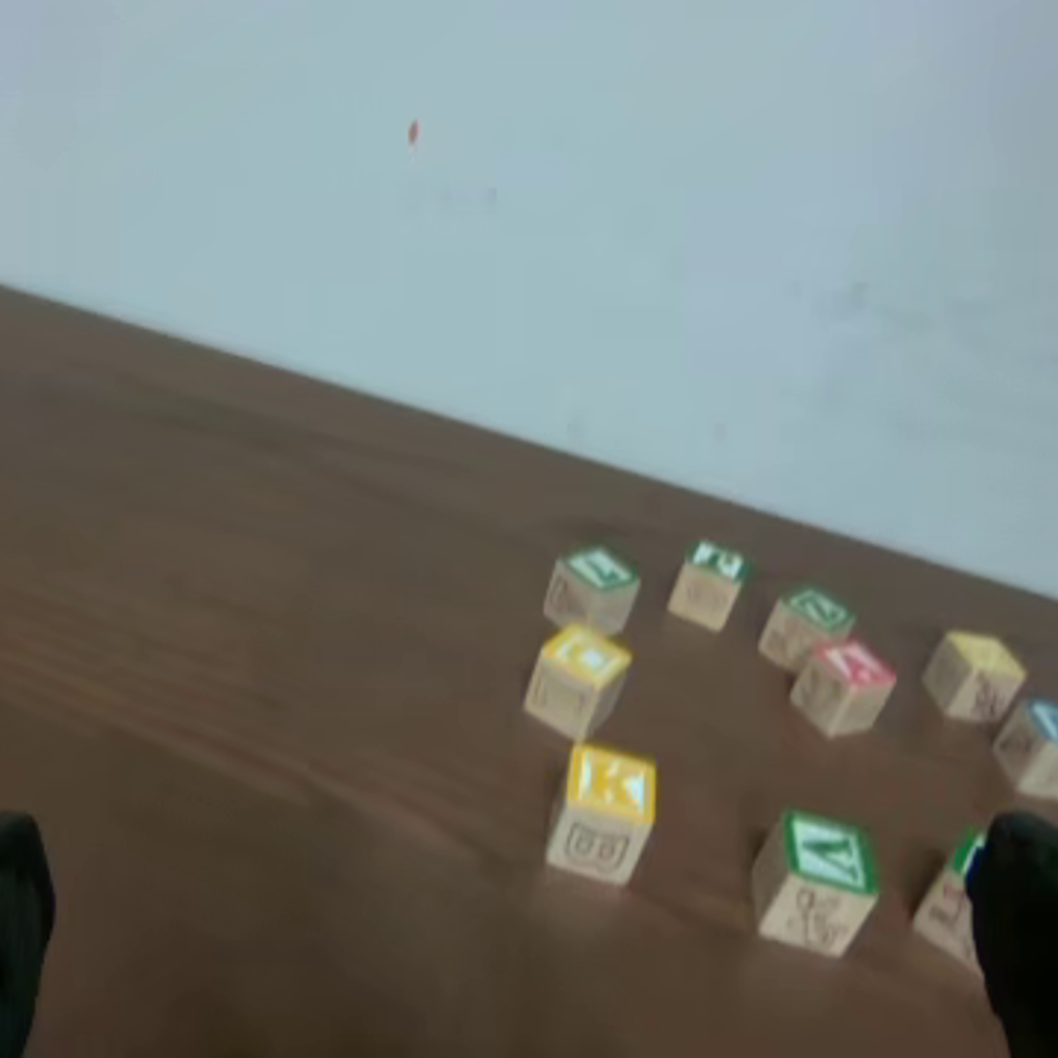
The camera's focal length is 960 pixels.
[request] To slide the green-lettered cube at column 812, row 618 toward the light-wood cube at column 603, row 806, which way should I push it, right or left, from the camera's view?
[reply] left
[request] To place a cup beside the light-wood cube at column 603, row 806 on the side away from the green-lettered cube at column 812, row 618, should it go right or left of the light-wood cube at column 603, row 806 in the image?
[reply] left
